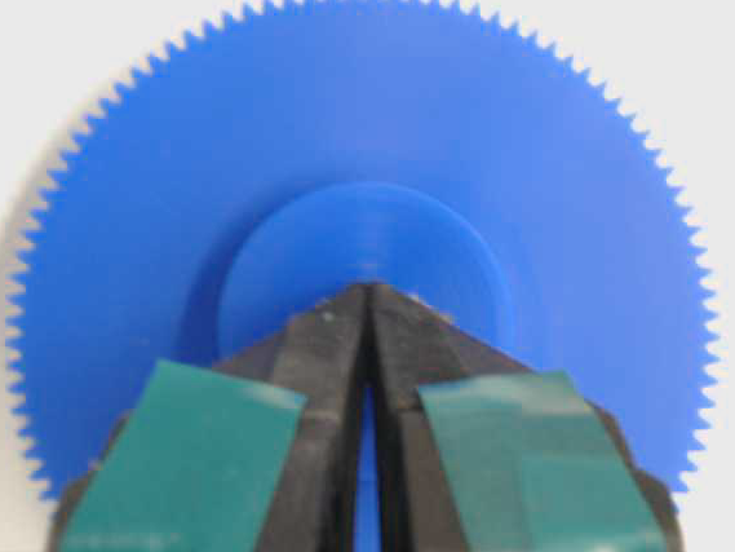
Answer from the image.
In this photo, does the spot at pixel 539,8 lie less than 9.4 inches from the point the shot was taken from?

Yes

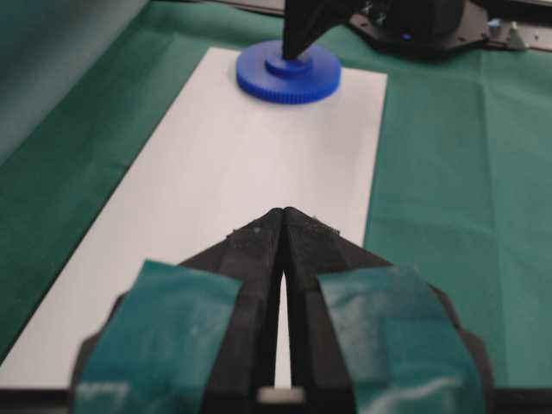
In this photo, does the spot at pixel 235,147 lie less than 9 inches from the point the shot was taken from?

No

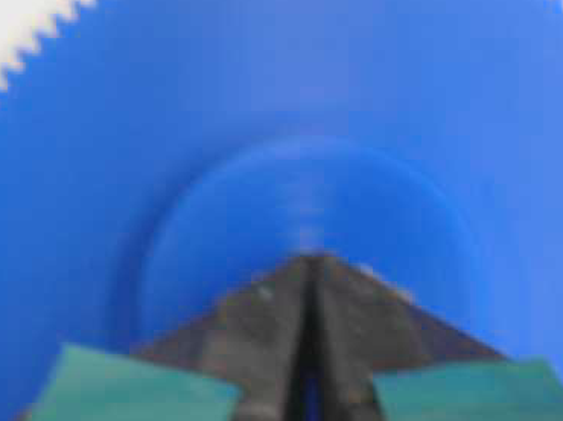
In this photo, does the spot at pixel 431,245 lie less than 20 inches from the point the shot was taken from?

Yes

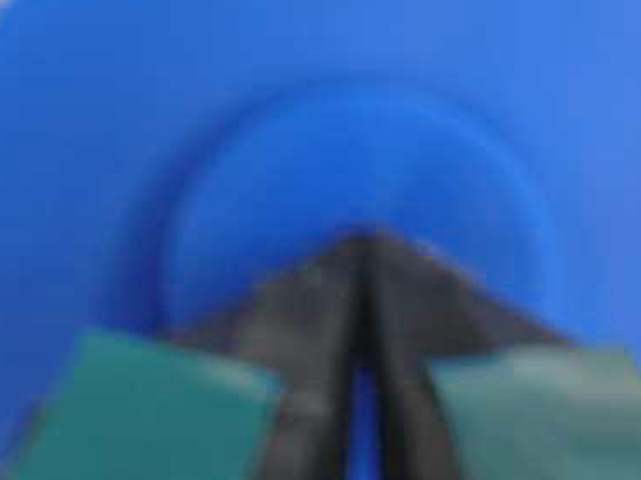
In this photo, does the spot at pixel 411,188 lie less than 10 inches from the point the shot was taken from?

Yes

